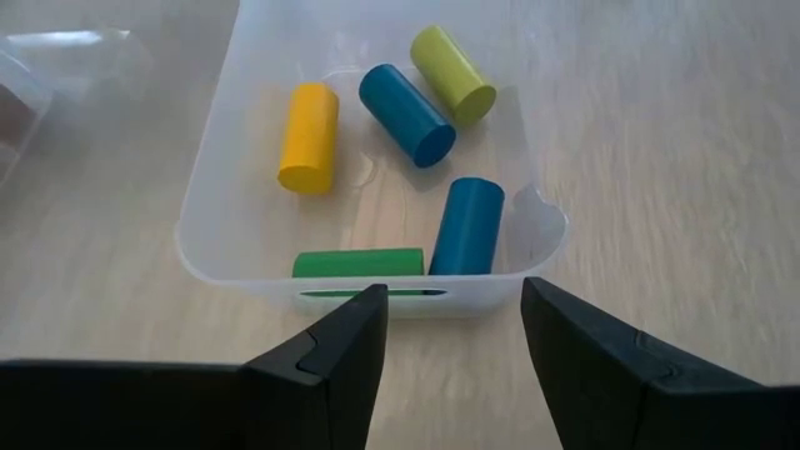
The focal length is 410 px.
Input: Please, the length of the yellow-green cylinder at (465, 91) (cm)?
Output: ~6.4 centimeters
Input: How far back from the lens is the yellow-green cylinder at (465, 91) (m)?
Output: ~0.225 meters
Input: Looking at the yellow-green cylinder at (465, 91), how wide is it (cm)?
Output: ~2.6 centimeters
